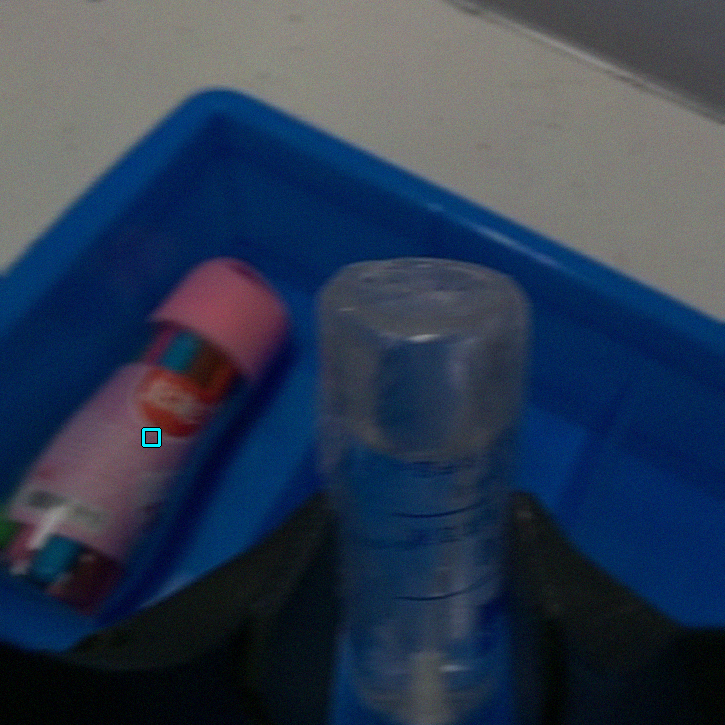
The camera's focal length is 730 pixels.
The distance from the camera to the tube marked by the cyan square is 224 mm.
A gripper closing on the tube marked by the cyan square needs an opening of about 39 mm.
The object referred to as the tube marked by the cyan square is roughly 123 mm long.
